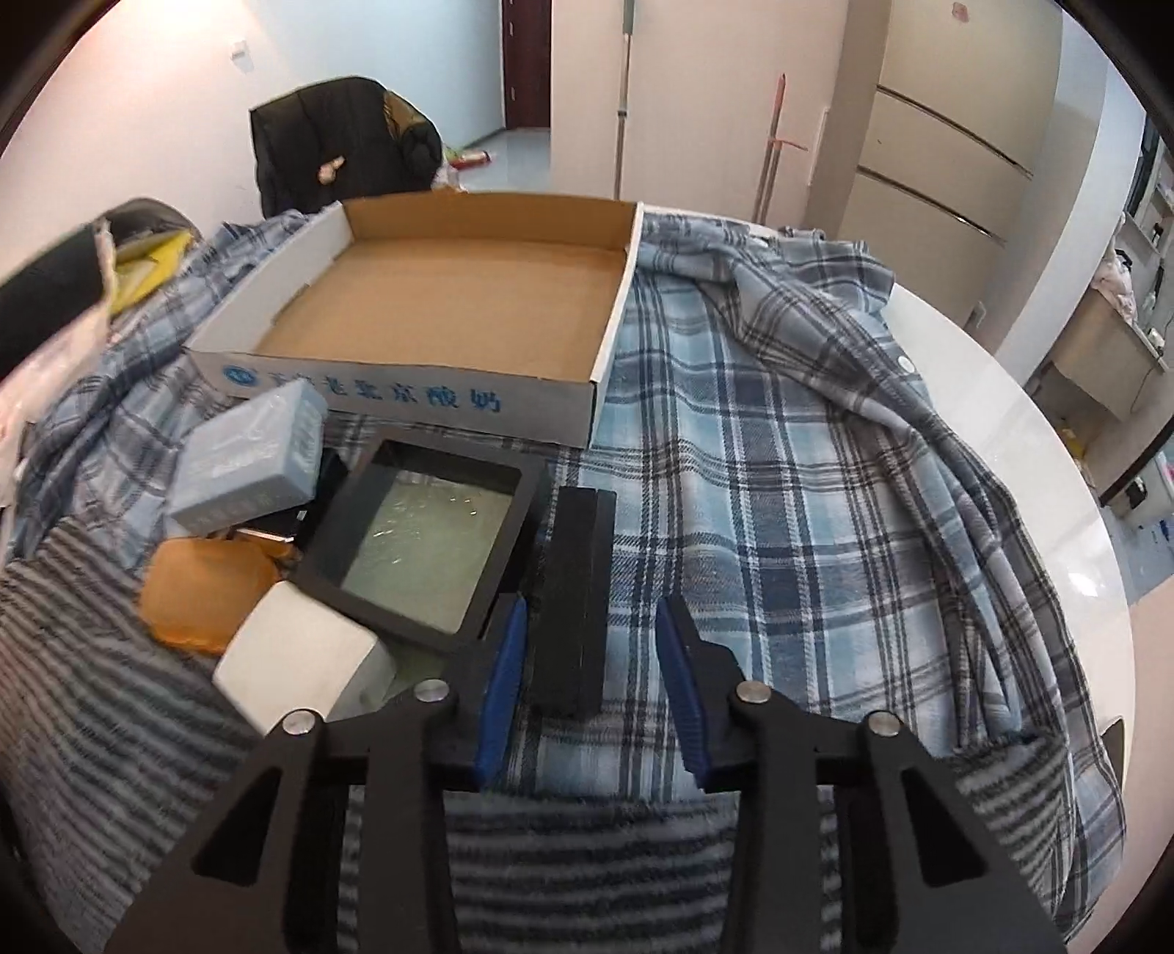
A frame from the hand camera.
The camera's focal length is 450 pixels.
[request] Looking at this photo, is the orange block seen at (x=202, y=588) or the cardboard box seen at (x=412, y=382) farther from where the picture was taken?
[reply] cardboard box
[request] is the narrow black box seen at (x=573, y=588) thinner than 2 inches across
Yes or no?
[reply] Yes.
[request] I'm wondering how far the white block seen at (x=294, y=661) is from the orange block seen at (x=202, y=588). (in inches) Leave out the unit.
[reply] 2.1
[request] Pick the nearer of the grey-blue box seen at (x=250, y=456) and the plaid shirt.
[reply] grey-blue box
